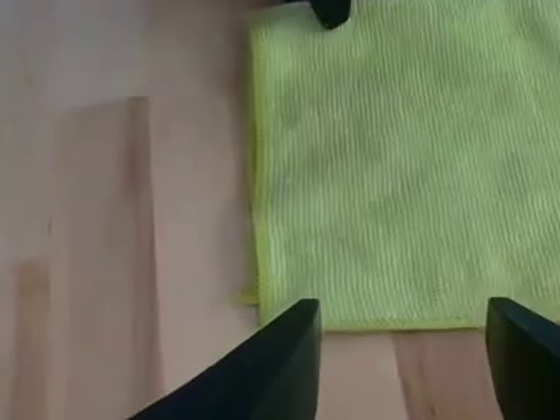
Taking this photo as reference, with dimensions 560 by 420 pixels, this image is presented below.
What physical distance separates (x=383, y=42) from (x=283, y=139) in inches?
2.62

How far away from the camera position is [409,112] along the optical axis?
22.4cm

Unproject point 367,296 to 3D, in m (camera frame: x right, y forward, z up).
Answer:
(0.034, 0.198, -0.034)

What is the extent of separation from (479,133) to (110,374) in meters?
0.177

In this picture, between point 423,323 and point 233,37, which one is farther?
point 233,37

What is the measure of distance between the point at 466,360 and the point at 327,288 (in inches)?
2.33

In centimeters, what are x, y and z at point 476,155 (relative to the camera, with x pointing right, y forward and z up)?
(8.3, 21.1, 2.3)

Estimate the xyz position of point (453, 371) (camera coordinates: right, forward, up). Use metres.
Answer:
(0.064, 0.183, -0.060)

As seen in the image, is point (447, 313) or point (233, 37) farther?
point (233, 37)

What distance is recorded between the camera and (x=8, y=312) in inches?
8.71

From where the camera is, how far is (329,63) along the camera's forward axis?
0.239m

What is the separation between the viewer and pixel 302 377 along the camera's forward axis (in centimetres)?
8.6

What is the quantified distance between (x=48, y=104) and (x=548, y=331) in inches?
9.43

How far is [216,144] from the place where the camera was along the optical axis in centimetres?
23.3

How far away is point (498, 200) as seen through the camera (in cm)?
20.2

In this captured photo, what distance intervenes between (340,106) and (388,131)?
25mm

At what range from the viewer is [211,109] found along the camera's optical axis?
0.240m

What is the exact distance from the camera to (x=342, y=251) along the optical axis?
206mm

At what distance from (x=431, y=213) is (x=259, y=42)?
0.115 m

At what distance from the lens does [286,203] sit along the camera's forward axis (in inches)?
8.58
